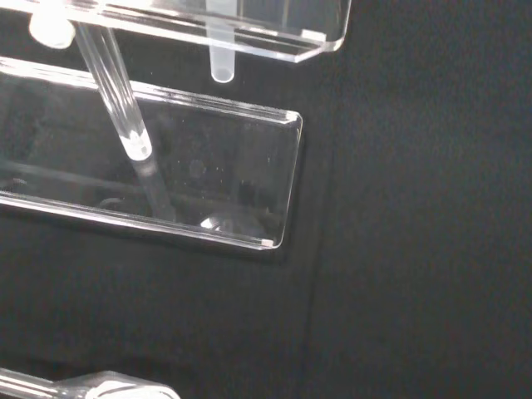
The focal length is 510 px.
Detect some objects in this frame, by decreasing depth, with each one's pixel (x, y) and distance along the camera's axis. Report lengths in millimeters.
translucent plastic tube: [98, 46], 219 mm
translucent plastic tube: [222, 60], 209 mm

